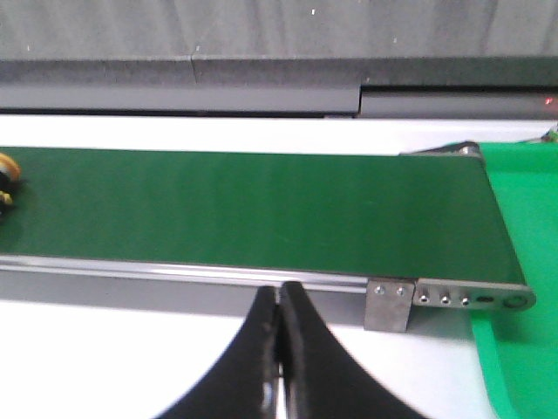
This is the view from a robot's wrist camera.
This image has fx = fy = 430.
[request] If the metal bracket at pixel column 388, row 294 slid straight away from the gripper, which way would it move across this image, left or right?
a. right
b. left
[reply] a. right
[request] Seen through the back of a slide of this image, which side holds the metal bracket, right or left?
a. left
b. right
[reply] a. left
